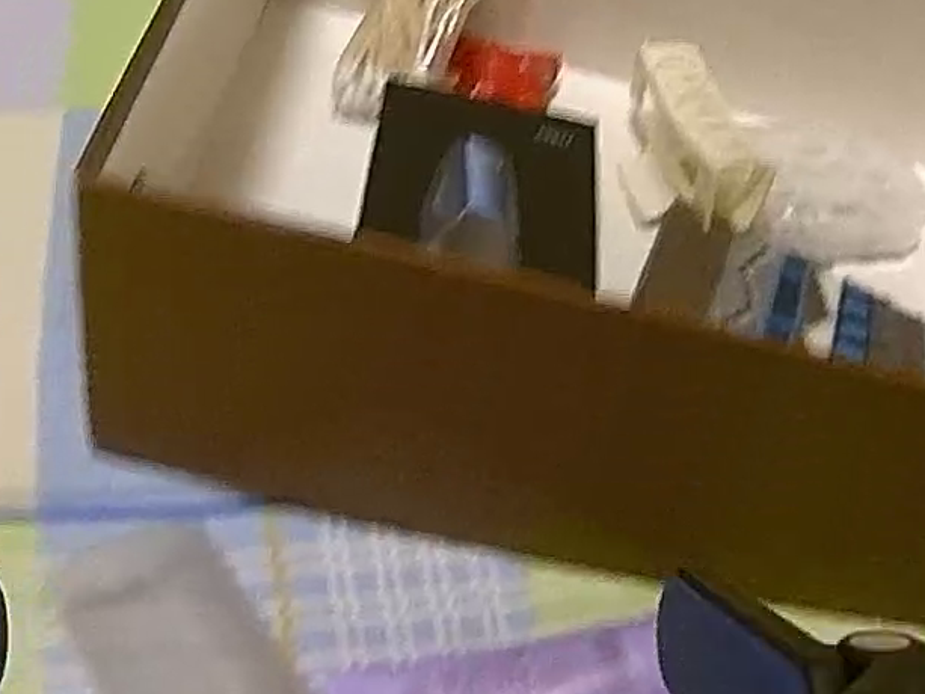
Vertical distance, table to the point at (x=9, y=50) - 0 millimetres.
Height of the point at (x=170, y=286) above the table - 92 millimetres.
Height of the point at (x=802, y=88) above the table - 32 millimetres.
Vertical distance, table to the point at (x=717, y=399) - 100 millimetres.
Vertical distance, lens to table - 302 millimetres.
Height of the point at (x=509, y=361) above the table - 95 millimetres.
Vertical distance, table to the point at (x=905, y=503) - 76 millimetres.
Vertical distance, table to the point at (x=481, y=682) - 18 millimetres.
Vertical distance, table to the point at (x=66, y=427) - 0 millimetres.
